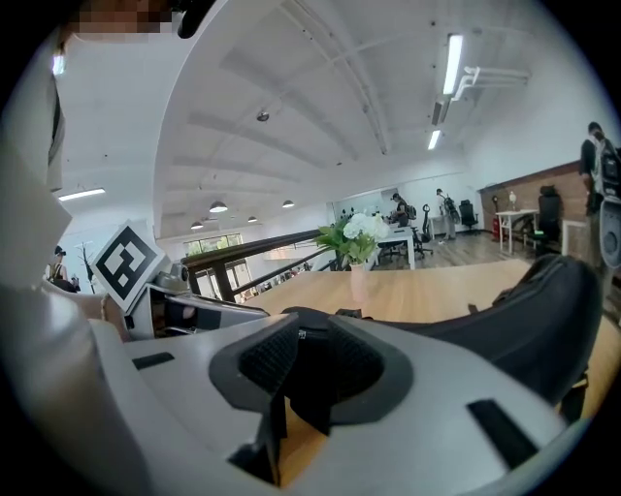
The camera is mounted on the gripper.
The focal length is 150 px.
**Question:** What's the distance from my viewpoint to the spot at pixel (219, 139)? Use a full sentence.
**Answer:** From the lens, the spot at pixel (219, 139) is about 267 cm away.

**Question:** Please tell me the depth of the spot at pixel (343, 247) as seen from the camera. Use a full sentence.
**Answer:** The spot at pixel (343, 247) is at a depth of 44 cm.

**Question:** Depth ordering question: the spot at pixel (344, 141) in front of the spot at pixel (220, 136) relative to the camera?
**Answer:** no

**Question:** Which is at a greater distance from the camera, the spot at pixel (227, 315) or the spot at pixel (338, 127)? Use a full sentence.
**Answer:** For the spot at pixel (227, 315) versus the spot at pixel (338, 127), the deeper object is the spot at pixel (338, 127).

